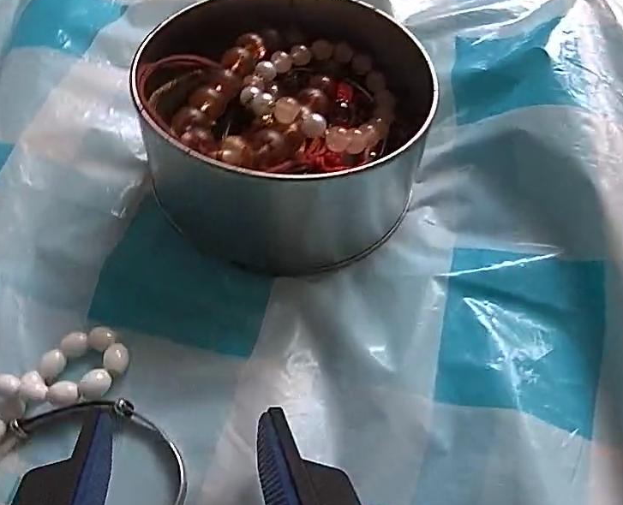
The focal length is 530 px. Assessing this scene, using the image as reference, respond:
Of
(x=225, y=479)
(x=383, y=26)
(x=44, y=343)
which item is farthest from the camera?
(x=383, y=26)

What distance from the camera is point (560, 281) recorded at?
15.8 cm

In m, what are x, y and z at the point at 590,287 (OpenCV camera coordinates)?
(0.091, 0.009, 0.153)

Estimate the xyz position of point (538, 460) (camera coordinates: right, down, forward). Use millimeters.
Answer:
(65, 54, 127)

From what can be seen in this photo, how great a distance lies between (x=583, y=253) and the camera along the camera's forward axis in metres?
0.156

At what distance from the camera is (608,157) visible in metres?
0.160

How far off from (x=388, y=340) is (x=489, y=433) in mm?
40

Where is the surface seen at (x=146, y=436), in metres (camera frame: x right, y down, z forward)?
(-0.045, 0.051, 0.135)

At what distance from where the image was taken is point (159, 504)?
0.404 feet

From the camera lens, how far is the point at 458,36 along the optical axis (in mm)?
216

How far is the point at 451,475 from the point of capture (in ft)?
0.413

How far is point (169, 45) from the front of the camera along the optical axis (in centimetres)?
17.3

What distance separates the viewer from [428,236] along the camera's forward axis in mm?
174

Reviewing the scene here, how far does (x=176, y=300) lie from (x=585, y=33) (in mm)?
197

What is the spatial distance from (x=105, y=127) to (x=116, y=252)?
0.059m

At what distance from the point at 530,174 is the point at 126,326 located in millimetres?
145

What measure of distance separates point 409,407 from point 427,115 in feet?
0.283

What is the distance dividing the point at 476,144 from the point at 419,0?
0.300 ft

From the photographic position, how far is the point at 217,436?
136 mm

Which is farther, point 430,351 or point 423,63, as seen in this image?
point 423,63

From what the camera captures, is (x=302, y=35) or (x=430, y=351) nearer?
(x=430, y=351)

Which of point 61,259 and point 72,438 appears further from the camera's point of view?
point 61,259

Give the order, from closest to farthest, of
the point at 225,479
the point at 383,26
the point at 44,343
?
the point at 225,479, the point at 44,343, the point at 383,26
